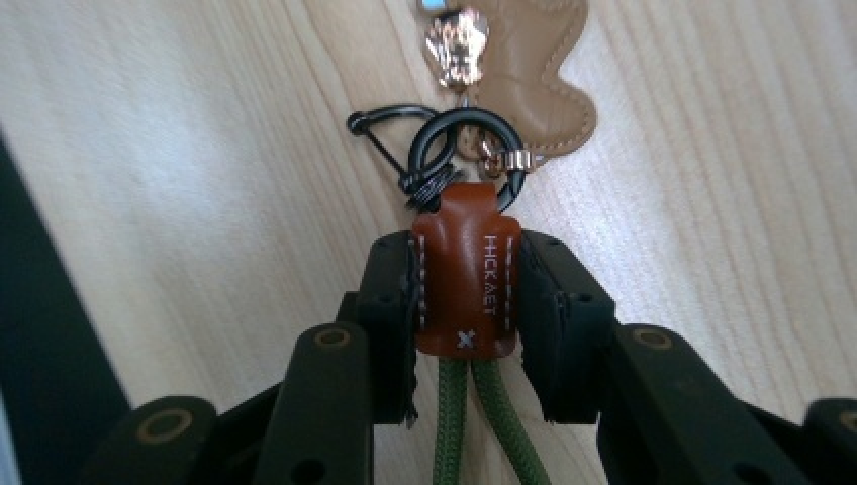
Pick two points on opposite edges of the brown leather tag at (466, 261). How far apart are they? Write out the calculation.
True span ≈ 3.5 cm
Edge pixels: (466, 184), (466, 358)
Span in the image = 358 − 184 = 174 px
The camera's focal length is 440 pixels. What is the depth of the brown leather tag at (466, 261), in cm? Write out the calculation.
Depth = focal length × true span / span in the image = 440 × 3.5 / 174 = 8.9 cm
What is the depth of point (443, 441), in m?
0.09
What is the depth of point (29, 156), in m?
0.12
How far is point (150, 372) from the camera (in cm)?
12.2
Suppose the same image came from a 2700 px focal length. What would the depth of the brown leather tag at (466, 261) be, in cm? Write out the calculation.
Depth = focal length × true span / span in the image = 2700 × 3.5 / 174 = 54.3 cm
